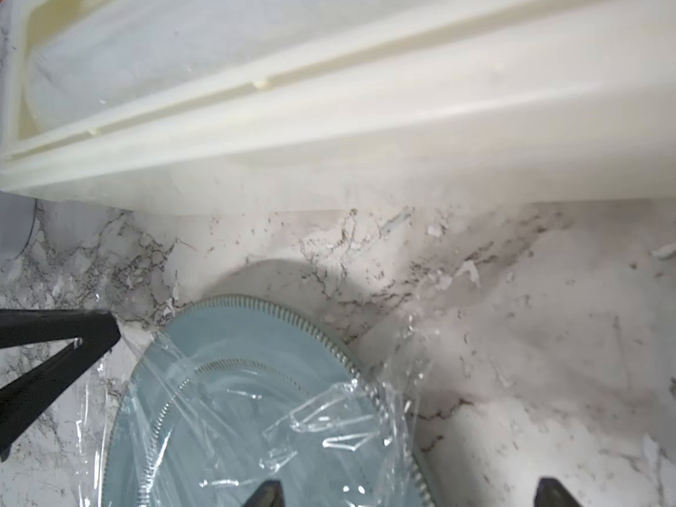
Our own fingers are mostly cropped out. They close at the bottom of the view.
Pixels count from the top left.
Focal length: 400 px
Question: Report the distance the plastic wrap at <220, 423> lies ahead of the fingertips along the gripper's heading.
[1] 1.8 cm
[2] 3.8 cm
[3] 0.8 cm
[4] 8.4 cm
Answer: 4

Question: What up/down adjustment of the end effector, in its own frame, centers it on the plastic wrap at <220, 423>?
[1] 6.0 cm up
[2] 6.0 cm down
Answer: 2

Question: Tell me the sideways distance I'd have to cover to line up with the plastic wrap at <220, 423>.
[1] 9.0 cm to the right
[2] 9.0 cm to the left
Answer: 2

